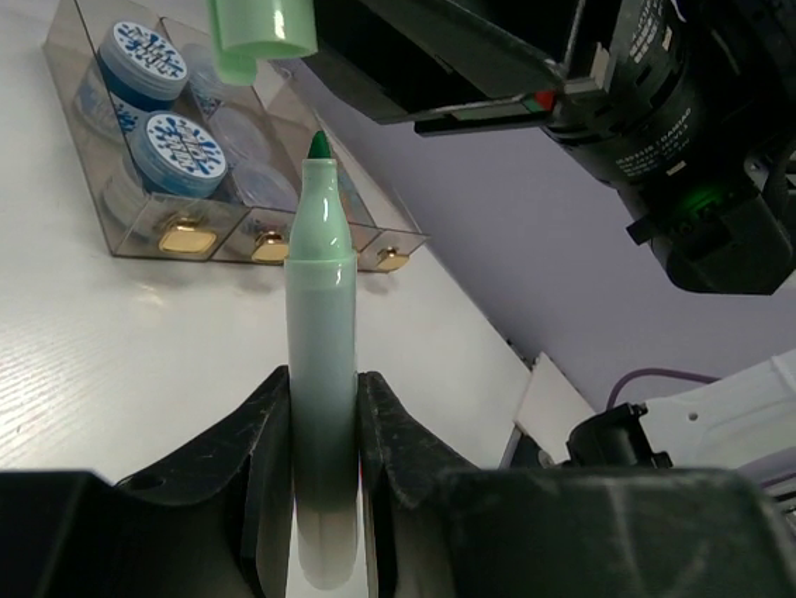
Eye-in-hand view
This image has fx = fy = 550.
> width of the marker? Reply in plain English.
Maybe 1.4 cm.
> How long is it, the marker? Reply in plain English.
Probably 9.9 cm.
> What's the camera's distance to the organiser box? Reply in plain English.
37.0 cm or so.
